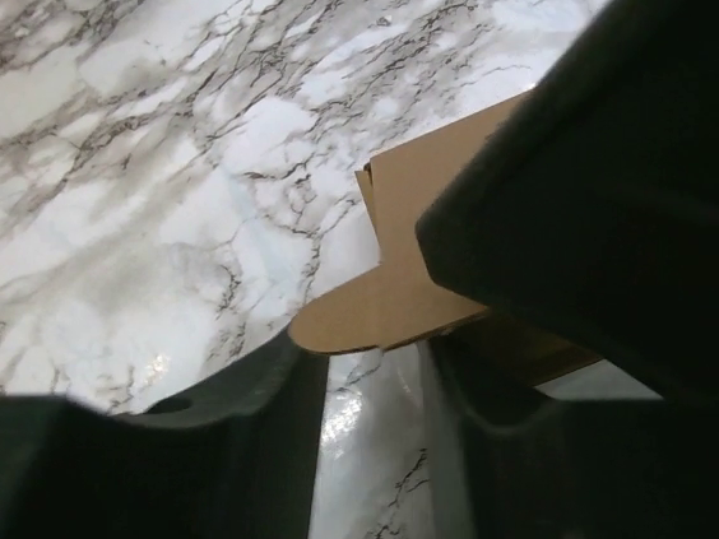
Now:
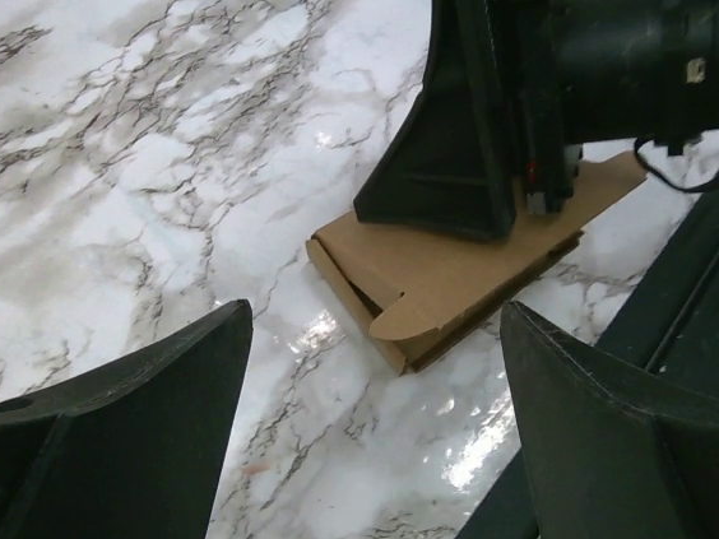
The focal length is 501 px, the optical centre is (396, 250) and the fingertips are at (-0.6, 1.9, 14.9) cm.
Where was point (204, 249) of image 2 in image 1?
[308, 265]
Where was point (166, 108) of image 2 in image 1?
[292, 62]
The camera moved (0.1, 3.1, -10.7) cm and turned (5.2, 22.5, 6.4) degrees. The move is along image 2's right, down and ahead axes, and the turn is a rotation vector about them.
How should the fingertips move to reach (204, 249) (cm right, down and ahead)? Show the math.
In image 1: (308, 265)
Lens distortion: small
Corrected for the turn = (308, 265) rotated by (-5.2, -22.5, -6.4) degrees = (81, 342)
Parallax in x = 81 - 204 = -123 px
Pixels from centre = 81 - 396 = -315 px
Depth = (focal length * move right - pixels from centre * move ahead) / parallax = (501 * 0.1 - (-315) * (-10.7)) / (-123) = (50.1 - 3370.5) / (-123) = -3320.4 / (-123) = 27.0 cm
Right of the camera = (x - centre x) * depth / focal length = (204 - 396) * 27.0 / 501 = -10.3 cm
Down from the camera = (y - centre y) * depth / focal length = (249 - 250) * 27.0 / 501 = -0.1 cm
From the fingertips = (right, down, depth) - fingertips = (-10.3, -0.1, 27.0) - (-0.6, 1.9, 14.9) = (-9.7, -2.0, 12.1) cm
Would closing now pinch that exact spot? no
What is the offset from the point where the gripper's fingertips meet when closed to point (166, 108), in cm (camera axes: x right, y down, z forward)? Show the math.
In image 1: (292, 62)
Lens distortion: small
Corrected for the turn = (292, 62) rotated by (-5.2, -22.5, -6.4) degrees = (40, 109)
Parallax in x = 40 - 166 = -126 px
Pixels from centre = 40 - 396 = -356 px
Depth = (focal length * move right - pixels from centre * move ahead) / parallax = (501 * 0.1 - (-356) * (-10.7)) / (-126) = (50.1 - 3809.2) / (-126) = -3759.1 / (-126) = 29.8 cm
Right of the camera = (x - centre x) * depth / focal length = (166 - 396) * 29.8 / 501 = -13.7 cm
Down from the camera = (y - centre y) * depth / focal length = (108 - 250) * 29.8 / 501 = -8.4 cm
From the fingertips = (right, down, depth) - fingertips = (-13.7, -8.4, 29.8) - (-0.6, 1.9, 14.9) = (-13.1, -10.3, 14.9) cm
Would closing now pinch that exact spot? no
